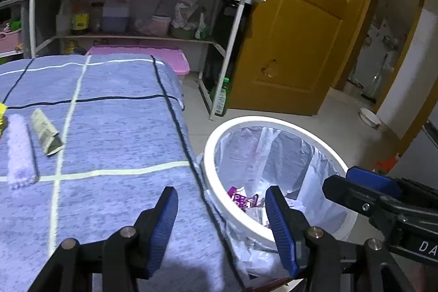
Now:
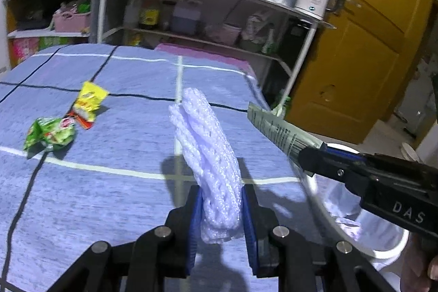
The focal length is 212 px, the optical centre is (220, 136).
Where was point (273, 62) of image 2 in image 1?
[209, 46]
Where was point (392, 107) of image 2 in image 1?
[345, 74]
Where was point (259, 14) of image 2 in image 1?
[186, 0]
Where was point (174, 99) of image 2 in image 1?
[71, 100]
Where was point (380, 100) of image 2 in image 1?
[328, 69]
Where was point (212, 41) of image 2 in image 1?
[144, 34]
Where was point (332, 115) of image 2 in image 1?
[278, 90]
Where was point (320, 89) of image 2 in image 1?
[261, 66]
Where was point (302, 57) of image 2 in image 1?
[233, 35]
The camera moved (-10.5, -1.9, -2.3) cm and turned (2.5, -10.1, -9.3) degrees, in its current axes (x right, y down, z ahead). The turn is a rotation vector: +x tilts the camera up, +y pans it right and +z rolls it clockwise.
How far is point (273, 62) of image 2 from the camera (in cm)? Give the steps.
In image 1: (209, 46)
Lens distortion: too large to triangulate
Depth by eye ≈ 134.6 cm
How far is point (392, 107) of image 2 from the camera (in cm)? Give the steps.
In image 1: (345, 74)
Lens distortion: too large to triangulate
Depth by eye ≈ 215.9 cm
